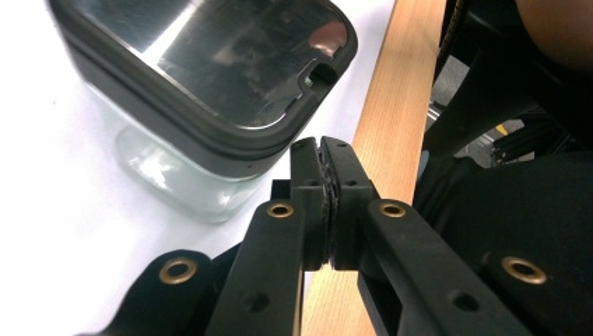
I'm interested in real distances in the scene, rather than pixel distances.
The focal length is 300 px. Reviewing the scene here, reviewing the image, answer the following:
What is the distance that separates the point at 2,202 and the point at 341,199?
0.142 metres

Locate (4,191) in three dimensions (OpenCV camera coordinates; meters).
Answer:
(-0.123, 0.010, 0.127)

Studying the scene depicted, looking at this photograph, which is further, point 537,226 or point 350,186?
point 537,226

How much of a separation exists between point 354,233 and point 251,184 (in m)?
0.095

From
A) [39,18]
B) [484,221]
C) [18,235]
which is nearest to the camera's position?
[18,235]

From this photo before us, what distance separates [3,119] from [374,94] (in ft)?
0.751

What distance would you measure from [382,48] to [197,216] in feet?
0.717

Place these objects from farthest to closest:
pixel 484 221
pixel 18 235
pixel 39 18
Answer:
pixel 484 221, pixel 39 18, pixel 18 235

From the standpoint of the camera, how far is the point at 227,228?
0.154m

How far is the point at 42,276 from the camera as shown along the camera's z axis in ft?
0.394

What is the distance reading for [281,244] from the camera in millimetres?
62

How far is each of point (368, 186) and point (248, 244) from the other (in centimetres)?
3.5

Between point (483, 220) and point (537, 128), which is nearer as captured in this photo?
point (483, 220)

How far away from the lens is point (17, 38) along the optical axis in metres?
0.153

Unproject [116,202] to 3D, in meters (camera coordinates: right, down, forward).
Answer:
(-0.084, 0.016, 0.140)

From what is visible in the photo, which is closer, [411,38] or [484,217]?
[484,217]

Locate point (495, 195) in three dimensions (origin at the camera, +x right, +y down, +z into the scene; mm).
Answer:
(176, 24, 267)

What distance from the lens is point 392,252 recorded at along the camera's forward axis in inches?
2.34

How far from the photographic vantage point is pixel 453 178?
31.8 cm

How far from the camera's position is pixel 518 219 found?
24.1 centimetres

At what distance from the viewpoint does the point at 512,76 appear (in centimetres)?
35.6

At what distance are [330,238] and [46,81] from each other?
162 mm

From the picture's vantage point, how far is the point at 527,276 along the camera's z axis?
5.5cm
